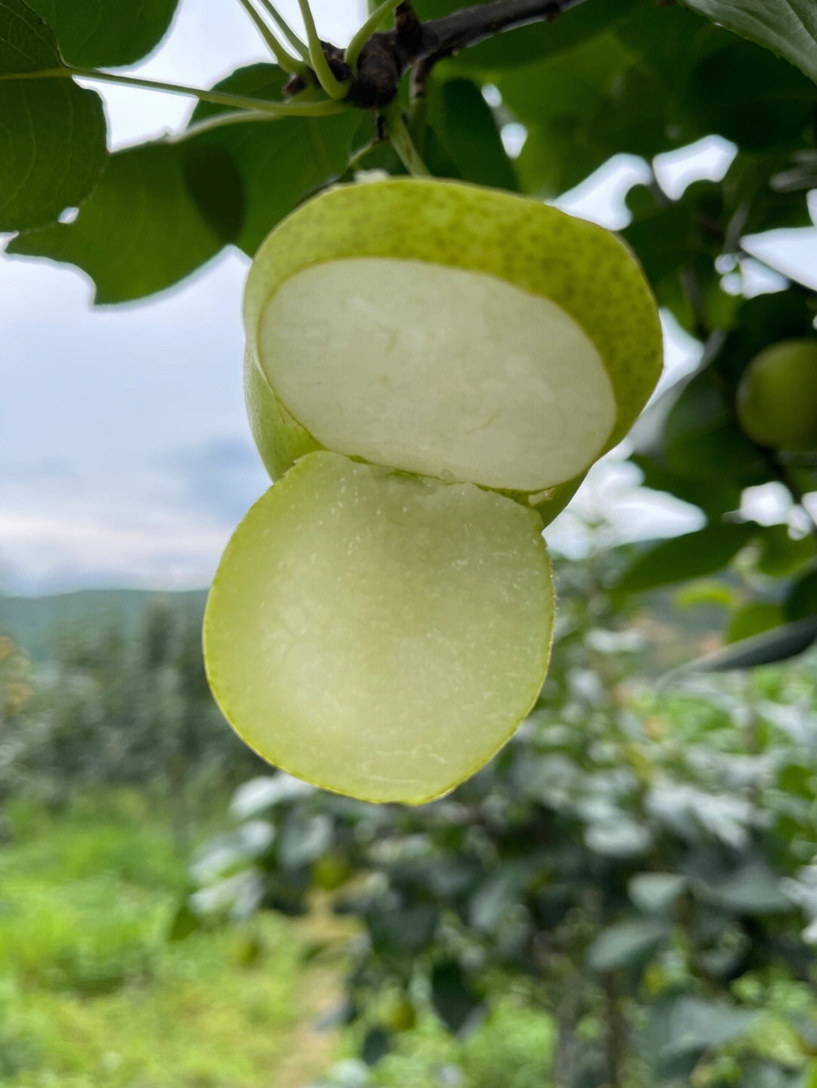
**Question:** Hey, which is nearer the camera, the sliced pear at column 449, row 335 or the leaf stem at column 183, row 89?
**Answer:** the sliced pear

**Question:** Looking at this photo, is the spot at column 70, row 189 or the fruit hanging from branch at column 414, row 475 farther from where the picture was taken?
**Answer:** the spot at column 70, row 189

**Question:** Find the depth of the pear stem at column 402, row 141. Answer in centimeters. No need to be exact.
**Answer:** roughly 29 centimeters

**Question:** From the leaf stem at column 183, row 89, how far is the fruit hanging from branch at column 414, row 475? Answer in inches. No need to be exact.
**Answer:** roughly 4 inches

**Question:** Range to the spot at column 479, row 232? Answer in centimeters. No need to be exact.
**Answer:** roughly 22 centimeters

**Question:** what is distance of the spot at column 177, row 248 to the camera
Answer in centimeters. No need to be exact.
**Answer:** roughly 40 centimeters

